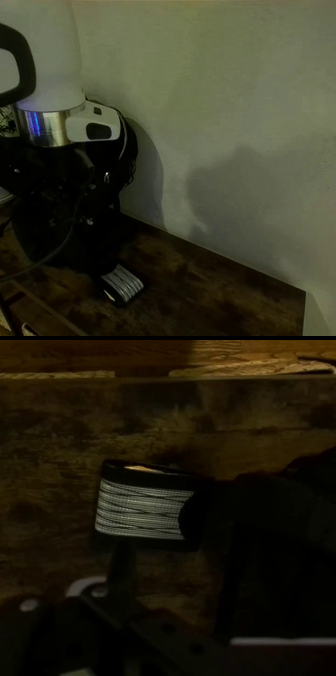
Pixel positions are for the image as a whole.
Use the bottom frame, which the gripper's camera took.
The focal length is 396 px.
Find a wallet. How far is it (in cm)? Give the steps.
Pixel: (144, 511)
Edge pixels: (97, 493), (205, 513)
Apparent size = sqrt((205 - 97)**2 + (513 - 493)**2) = 110 px
Real size ~ 11.7 cm
Distance = focal length * real size / apparent size = 396 * 11.7 / 110 = 42.1 cm
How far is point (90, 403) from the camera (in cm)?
39.1
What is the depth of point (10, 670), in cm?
8.4
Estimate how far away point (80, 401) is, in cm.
38.8
